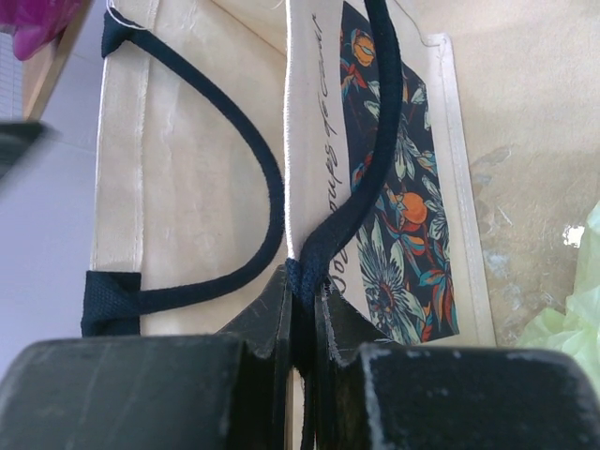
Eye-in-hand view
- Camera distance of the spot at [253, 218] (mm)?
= 287
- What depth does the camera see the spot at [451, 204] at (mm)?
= 321
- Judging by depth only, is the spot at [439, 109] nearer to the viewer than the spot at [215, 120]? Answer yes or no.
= no
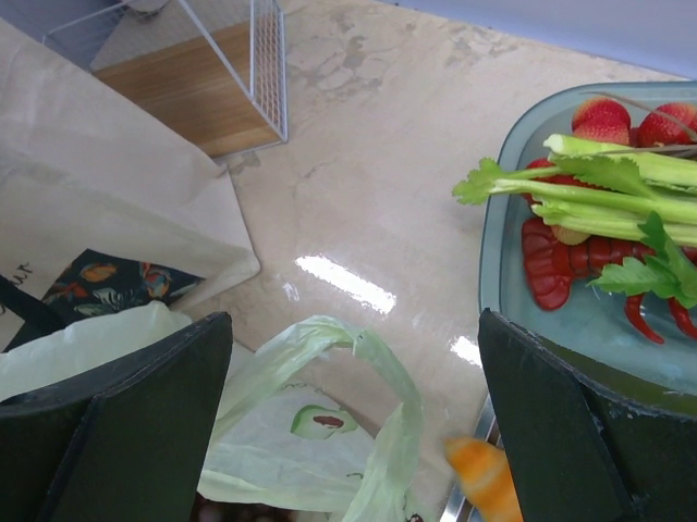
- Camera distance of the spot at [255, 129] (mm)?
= 498
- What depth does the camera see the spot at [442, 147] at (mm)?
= 440
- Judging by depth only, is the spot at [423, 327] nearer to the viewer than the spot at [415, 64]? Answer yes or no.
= yes
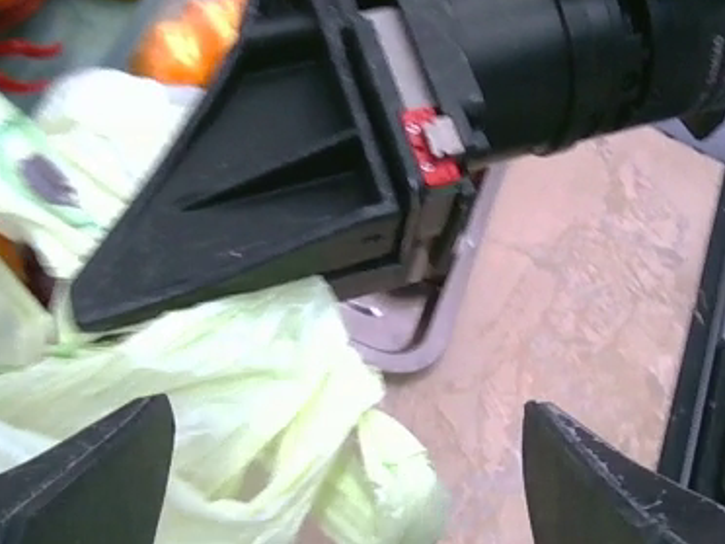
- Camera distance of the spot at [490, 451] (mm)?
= 426
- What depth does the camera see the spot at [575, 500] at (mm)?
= 109
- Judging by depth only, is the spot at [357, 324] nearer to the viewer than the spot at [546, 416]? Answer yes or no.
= no
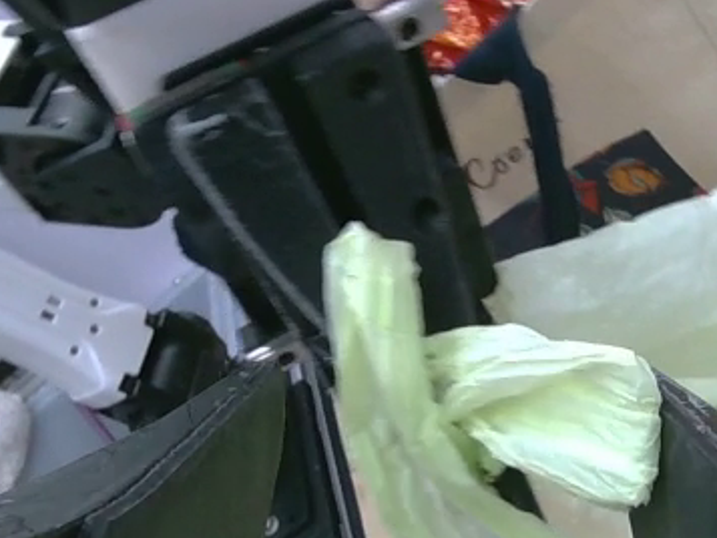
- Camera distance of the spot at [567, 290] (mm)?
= 237
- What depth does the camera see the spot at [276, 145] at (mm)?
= 171
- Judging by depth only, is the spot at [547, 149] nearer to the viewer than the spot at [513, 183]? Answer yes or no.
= yes
